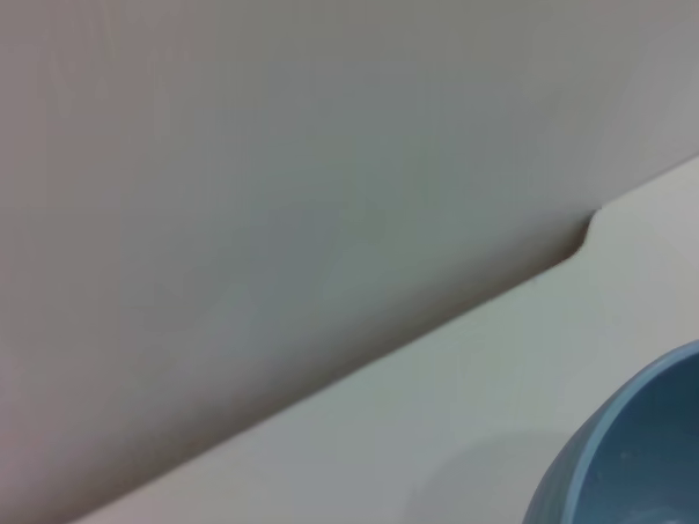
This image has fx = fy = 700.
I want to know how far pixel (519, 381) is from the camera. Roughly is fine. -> 35 centimeters.
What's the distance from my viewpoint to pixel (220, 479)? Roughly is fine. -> 31 centimeters.
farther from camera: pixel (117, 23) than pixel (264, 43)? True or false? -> False.
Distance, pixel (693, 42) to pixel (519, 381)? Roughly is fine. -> 22 centimeters.
